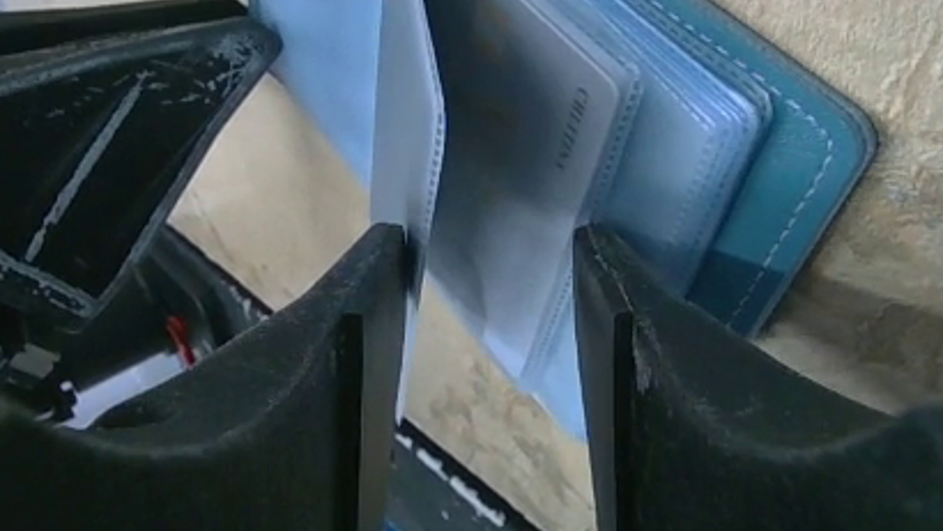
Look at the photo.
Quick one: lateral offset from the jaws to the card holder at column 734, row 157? 3.2 cm to the right
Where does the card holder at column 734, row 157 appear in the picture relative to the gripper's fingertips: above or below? above
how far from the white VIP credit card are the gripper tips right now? 2.5 cm
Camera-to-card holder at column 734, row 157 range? 11.9 cm
